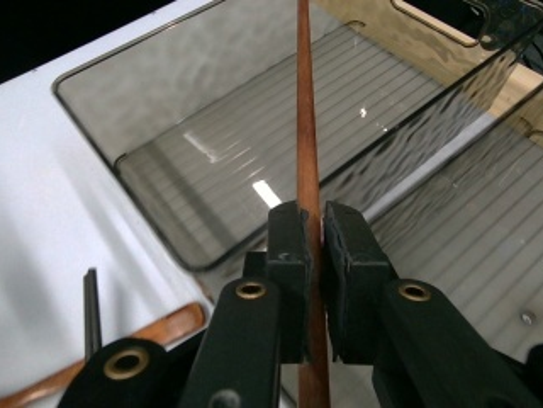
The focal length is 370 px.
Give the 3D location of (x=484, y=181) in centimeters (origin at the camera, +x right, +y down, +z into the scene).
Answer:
(14.2, -1.5, 24.4)

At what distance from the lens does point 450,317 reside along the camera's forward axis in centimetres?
6.2

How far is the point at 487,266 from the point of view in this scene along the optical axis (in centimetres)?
21.4

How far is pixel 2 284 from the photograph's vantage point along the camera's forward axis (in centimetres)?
22.9

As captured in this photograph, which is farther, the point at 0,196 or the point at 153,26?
the point at 153,26

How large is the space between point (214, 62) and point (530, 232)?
9.50 inches

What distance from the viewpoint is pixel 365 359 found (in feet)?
0.249

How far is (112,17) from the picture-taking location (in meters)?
0.375

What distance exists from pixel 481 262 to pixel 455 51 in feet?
0.538

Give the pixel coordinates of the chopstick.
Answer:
(306,102)

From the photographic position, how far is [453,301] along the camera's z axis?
20.5 centimetres

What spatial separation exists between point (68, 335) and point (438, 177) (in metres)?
0.217

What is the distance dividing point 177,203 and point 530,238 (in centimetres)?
22.4

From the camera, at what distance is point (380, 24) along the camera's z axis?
0.315m

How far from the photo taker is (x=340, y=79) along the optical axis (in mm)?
301

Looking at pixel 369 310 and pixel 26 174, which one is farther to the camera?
pixel 26 174

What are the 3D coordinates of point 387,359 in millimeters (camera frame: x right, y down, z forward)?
(22, 29, 69)

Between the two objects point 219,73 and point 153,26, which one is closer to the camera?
point 219,73
